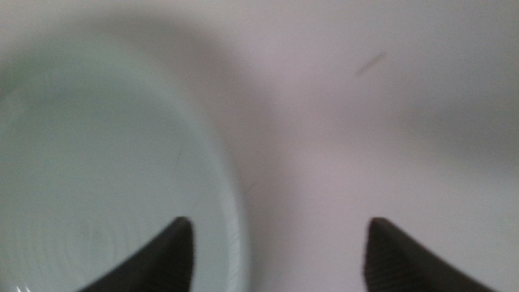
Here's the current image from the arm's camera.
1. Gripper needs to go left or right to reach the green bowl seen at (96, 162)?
left
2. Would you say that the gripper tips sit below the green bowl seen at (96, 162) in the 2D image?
Yes.
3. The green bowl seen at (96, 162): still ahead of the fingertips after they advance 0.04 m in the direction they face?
Yes.
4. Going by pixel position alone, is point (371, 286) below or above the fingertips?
Below.
